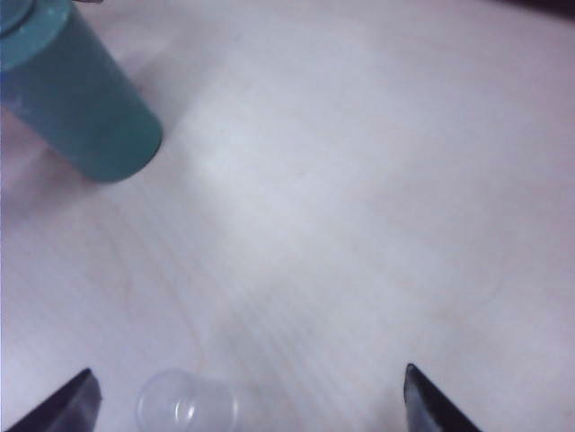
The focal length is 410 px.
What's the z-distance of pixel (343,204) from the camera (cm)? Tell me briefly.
Close to 16.8cm.

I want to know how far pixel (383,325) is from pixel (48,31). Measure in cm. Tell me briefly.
Best guess: 15.2cm.

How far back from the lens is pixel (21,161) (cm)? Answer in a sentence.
That's 22.6cm.

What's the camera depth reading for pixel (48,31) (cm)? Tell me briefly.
Estimated at 13.9cm.

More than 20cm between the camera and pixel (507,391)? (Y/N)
N

